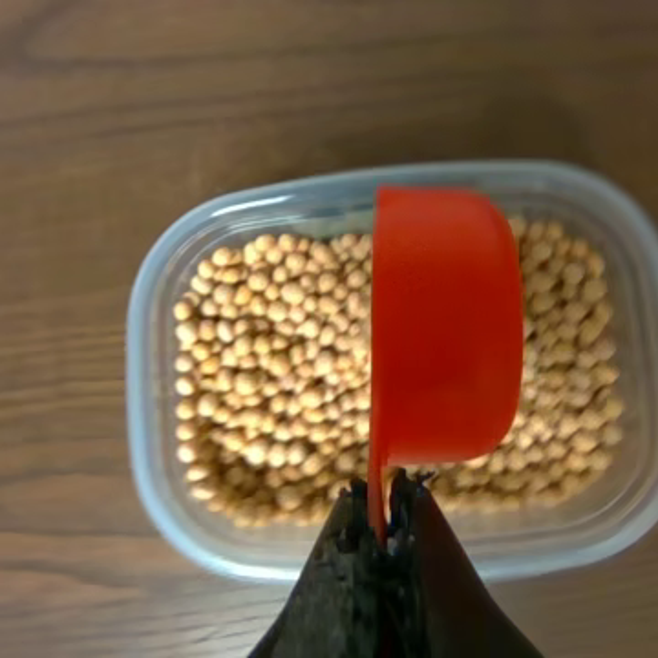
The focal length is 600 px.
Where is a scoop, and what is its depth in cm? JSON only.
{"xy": [448, 280], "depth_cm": 10.3}
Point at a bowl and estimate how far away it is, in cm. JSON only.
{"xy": [538, 540], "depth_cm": 17.2}
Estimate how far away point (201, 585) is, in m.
0.240
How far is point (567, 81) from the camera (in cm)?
24.7
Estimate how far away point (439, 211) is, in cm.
11.0
